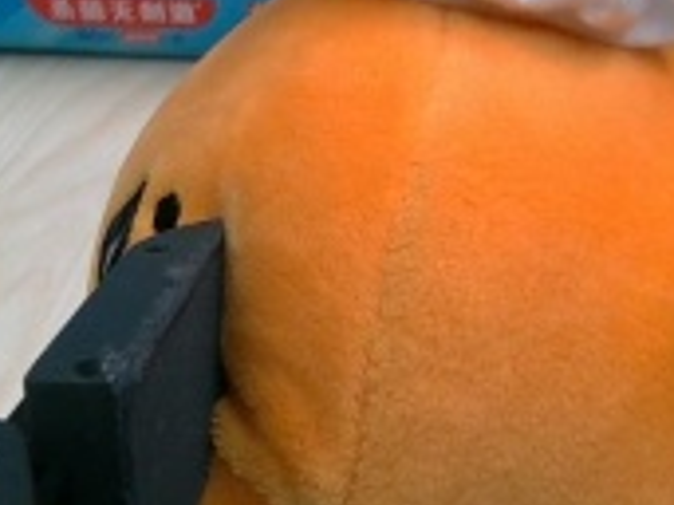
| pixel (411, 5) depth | 0.09 meters. |
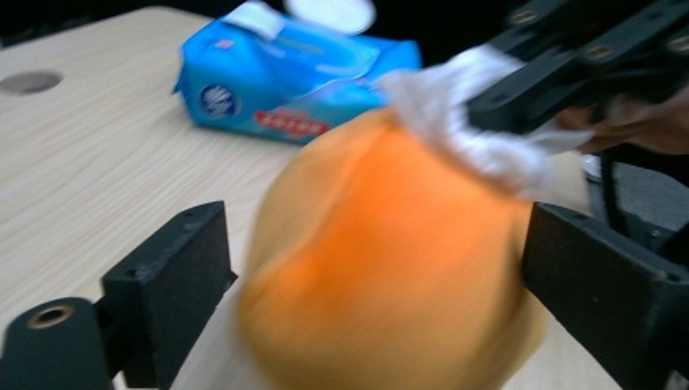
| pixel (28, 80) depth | 0.34 meters. |
